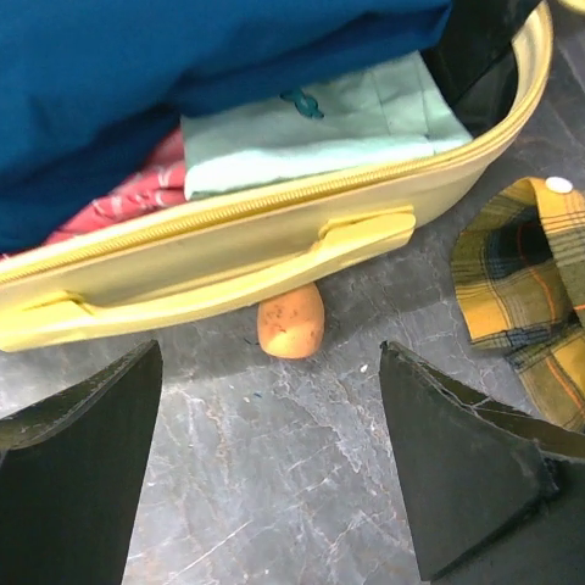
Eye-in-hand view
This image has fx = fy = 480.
Seen from the wrist camera, should the robot steer its gripper right or left to retreat from the yellow handle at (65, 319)?
Right.
Which half of the photo, right or left, would you crop off to get rid of the yellow handle?
Left.
